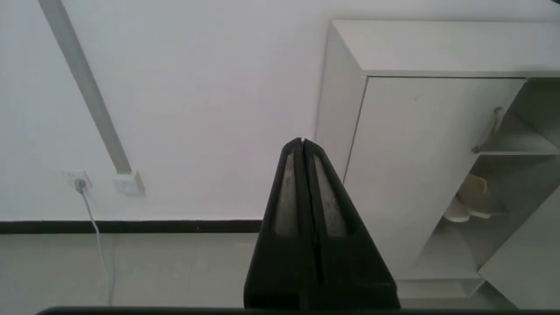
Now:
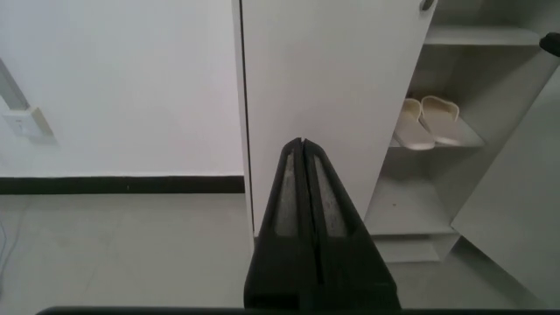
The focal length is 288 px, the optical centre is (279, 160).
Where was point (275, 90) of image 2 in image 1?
[367, 200]
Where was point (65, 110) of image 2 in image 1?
[160, 173]
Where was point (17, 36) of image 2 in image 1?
[138, 124]
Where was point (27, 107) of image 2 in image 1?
[130, 171]
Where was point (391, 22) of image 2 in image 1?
[457, 163]
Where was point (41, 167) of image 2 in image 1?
[130, 213]
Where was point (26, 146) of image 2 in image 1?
[122, 198]
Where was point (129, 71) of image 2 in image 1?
[220, 147]
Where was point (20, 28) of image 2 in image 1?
[141, 119]
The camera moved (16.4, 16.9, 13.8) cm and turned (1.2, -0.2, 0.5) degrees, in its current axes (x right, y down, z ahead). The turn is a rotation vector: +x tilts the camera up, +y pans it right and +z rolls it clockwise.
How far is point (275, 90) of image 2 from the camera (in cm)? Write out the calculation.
Same point in image 1: (367, 200)
Lens distortion: small
Without the rotation = (367, 200) rotated by (-1.2, 0.2, -0.5) degrees = (369, 205)
Disparity in y = 205 − 90 = 115 px
Pixels from centre = 205 − 160 = 45 px
Depth = (focal length × move down − pixels from centre × move ahead) ÷ disparity = (288 × 16.9 − 45 × 13.8) ÷ 115 = (4867.2 − 621) ÷ 115 = 4246.2 ÷ 115 = 36.9 cm
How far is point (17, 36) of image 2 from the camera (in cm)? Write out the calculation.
Same point in image 1: (138, 124)
Lens distortion: small
Without the rotation = (138, 124) rotated by (-1.2, 0.2, -0.5) degrees = (139, 131)
Disparity in x = 139 − 17 = 122 px
Pixels from centre = 139 − 279 = -140 px
Depth = (focal length × move right − pixels from centre × move ahead) ÷ disparity = (288 × 16.4 − (-140) × 13.8) ÷ 122 = (4723.2 − (-1932)) ÷ 122 = 6655.2 ÷ 122 = 54.6 cm
